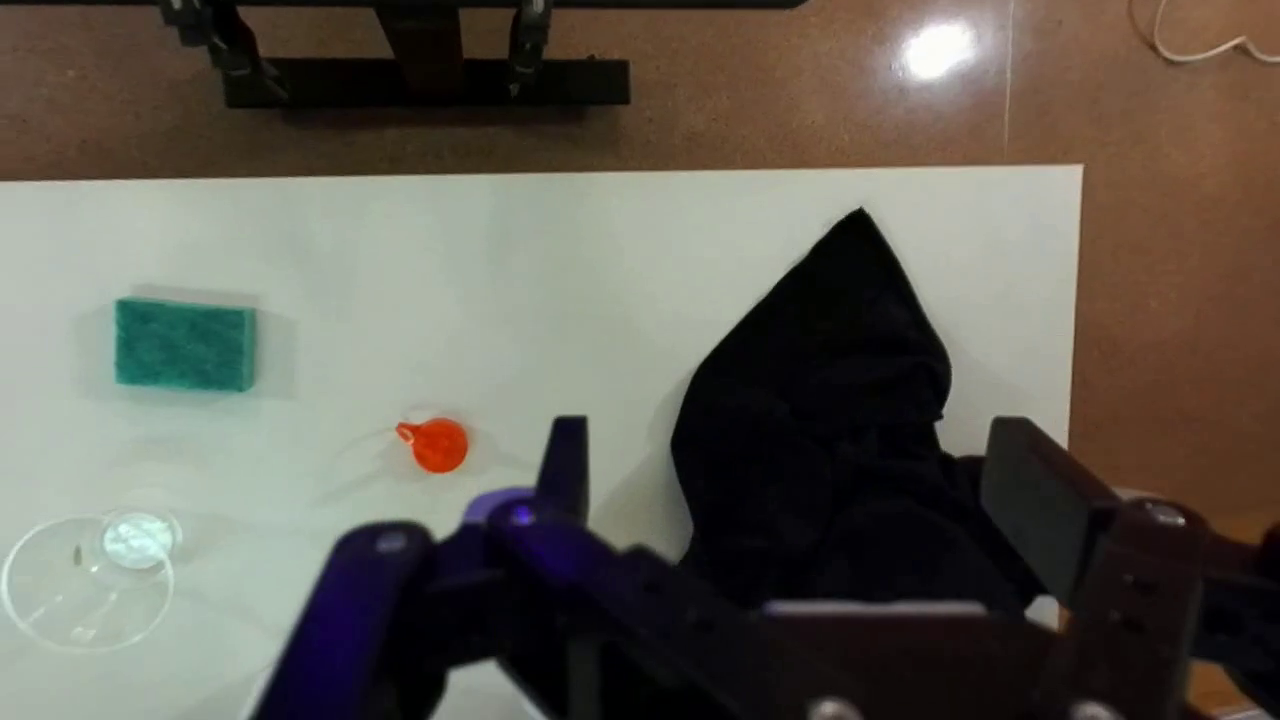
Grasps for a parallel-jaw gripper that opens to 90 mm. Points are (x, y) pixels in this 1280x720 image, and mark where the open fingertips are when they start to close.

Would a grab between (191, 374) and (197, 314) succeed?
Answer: No

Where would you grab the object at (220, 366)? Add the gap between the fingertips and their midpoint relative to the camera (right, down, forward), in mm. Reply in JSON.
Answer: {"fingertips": [[186, 398], [189, 287]], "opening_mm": 80, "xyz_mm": [-325, -14, 520]}

